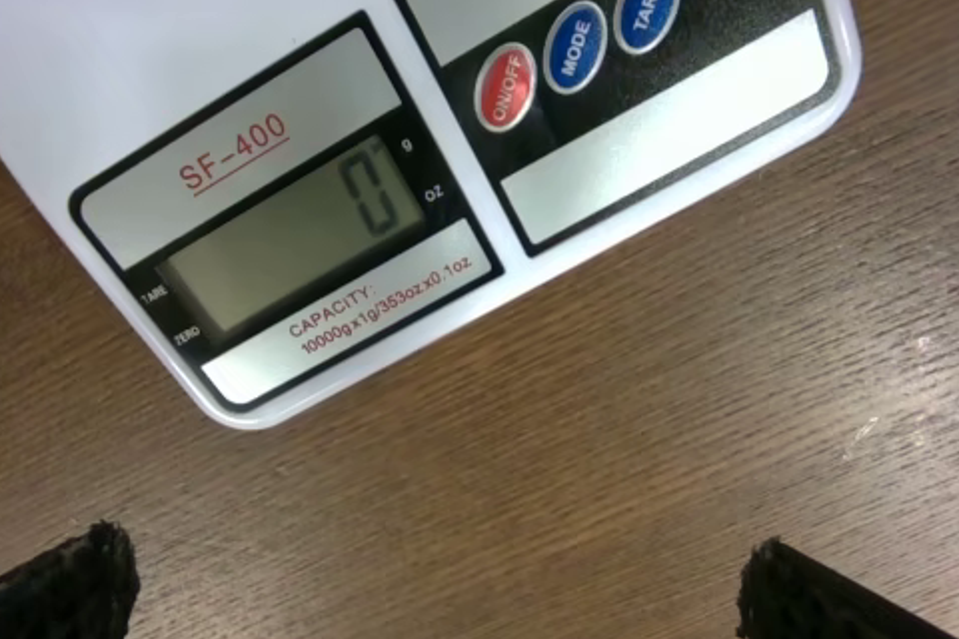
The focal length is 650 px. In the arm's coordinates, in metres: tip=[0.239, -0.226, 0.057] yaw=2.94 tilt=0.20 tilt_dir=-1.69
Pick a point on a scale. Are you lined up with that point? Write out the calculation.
Scale: at (322, 160)
Where the gripper would land: (451, 410)
Error right in the picture ≈ -0.024 m
Error up in the picture ≈ 0.058 m
Picture right, in the arm's axes = (cos(yaw), sin(yaw)) = (cos(2.94), sin(2.94)) = (-0.980, 0.200)
Picture up, in the arm's axes = (-sin(yaw), cos(yaw)) = (-0.200, -0.980)
Move = error right × picture right + error up × picture up = -0.024 × (-0.980, 0.200) + 0.058 × (-0.200, -0.980) = (0.012, -0.062) m
Goal = tip + move = (0.239, -0.226) + (0.012, -0.062) = (0.251, -0.288) m
Length of the move = √(0.012² + (-0.062)²) = 0.063 m
Lined up (within 0.02 m)? 0.063 ≥ 0.02, so no
